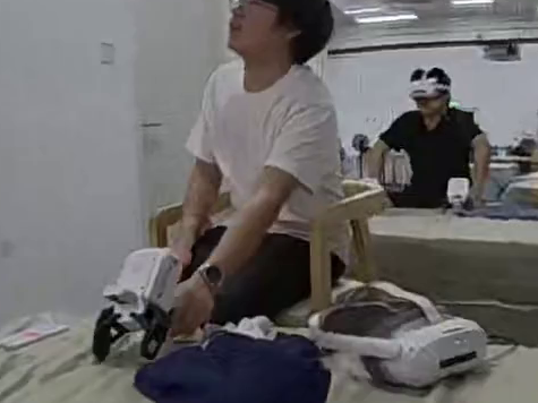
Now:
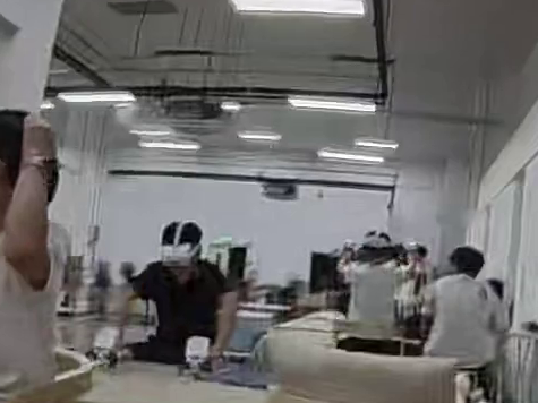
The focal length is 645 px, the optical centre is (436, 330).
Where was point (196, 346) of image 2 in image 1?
[456, 187]
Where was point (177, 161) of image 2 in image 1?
[394, 33]
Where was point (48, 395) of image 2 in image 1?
[345, 212]
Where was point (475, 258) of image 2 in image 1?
out of view
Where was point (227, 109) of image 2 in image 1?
out of view
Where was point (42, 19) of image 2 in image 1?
out of view
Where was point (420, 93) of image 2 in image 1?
out of view
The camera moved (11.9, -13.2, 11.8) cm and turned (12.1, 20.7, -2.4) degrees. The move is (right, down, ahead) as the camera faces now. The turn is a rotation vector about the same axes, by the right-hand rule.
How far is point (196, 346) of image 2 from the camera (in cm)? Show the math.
Same point in image 1: (456, 187)
Lens distortion: too large to triangulate
Depth ≈ 284.7 cm
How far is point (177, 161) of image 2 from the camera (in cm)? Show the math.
Same point in image 1: (394, 33)
Lens distortion: too large to triangulate
Depth ≈ 763.1 cm
